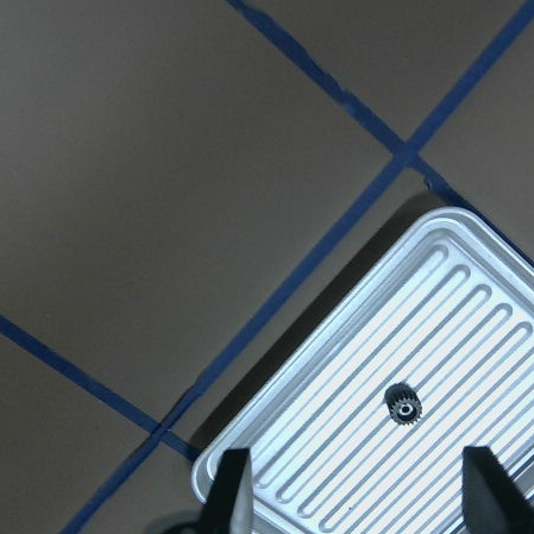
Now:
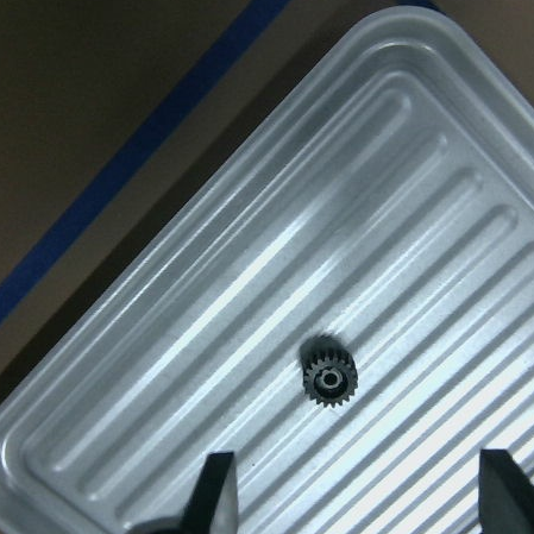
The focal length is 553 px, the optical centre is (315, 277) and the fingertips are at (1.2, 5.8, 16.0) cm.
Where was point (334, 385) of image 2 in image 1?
[408, 412]
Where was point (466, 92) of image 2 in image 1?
[483, 246]
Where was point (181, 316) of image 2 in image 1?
[314, 379]
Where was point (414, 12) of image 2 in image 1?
[452, 209]
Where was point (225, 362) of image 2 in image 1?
[340, 403]
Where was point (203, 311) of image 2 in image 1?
[328, 375]
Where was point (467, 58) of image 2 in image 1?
[483, 230]
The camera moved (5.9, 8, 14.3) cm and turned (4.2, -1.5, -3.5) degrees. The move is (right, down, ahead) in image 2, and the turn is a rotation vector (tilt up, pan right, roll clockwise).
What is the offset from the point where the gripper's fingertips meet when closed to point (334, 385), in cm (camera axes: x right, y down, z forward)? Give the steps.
In image 1: (408, 412)
Lens distortion: small
Without the rotation = (408, 412) rotated by (-4.2, 1.5, 3.5) degrees = (415, 463)
Shift in x = 415 − 334 = 81 px
Pixels from centre = 415 − 315 = 100 px
Depth = (focal length × move right − pixels from centre × move ahead) ÷ shift = (553 × 5.9 − 100 × 14.3) ÷ 81 = (3262.7 − 1430) ÷ 81 = 1832.7 ÷ 81 = 22.6 cm
Right of the camera = (x − centre x) × depth ÷ focal length = (334 − 315) × 22.6 ÷ 553 = 0.8 cm
Down from the camera = (y − centre y) × depth ÷ focal length = (385 − 277) × 22.6 ÷ 553 = 4.4 cm
Offset = (right, down, depth) − fingertips = (0.8, 4.4, 22.6) − (1.2, 5.8, 16.0) = (-0.4, -1.4, 6.6) cm
Would the fingertips close on that exact spot? no
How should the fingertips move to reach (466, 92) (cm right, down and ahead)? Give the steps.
In image 1: (483, 246)
Lens distortion: small
Without the rotation = (483, 246) rotated by (-4.2, 1.5, 3.5) degrees = (499, 297)
Shift in y = 297 − 92 = 205 px
Pixels from centre = 297 − 277 = 20 px
Depth = (focal length × move down − pixels from centre × move ahead) ÷ shift = (553 × 8 − 20 × 14.3) ÷ 205 = (4424 − 286) ÷ 205 = 4138 ÷ 205 = 20.2 cm
Right of the camera = (x − centre x) × depth ÷ focal length = (466 − 315) × 20.2 ÷ 553 = 5.5 cm
Down from the camera = (y − centre y) × depth ÷ focal length = (92 − 277) × 20.2 ÷ 553 = -6.8 cm
Offset = (right, down, depth) − fingertips = (5.5, -6.8, 20.2) − (1.2, 5.8, 16.0) = (4.3, -12.6, 4.2) cm
Would the fingertips close on that exact spot? no
